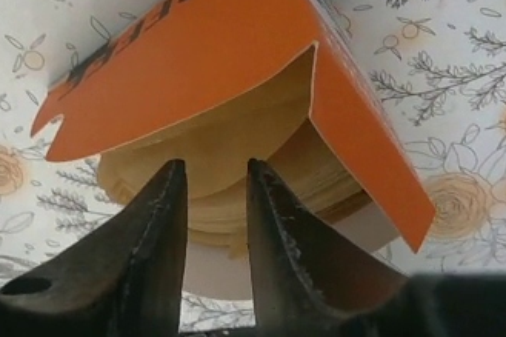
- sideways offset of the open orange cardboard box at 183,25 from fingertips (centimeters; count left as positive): 0.9
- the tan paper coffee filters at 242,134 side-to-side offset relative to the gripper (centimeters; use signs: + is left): -0.8
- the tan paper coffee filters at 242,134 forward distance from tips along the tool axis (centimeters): 1.9
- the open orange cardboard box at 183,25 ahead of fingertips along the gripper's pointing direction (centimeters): 6.0
